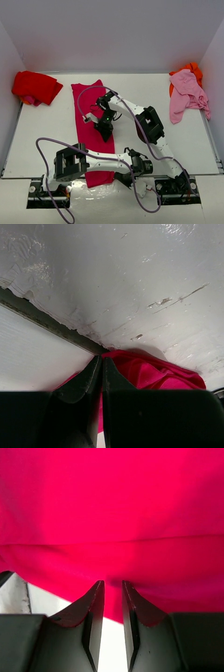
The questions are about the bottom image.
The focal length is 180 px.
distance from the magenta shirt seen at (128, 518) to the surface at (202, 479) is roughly 5.6 cm
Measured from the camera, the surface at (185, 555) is 12.8 cm away.
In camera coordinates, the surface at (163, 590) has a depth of 14.4 cm.
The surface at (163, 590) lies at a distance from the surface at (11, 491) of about 19.0 cm.
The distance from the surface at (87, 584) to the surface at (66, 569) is 2.7 cm.
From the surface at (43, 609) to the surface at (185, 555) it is 23.7 cm.
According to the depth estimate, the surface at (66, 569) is 18.6 cm from the camera.
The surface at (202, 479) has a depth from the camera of 11.0 cm.
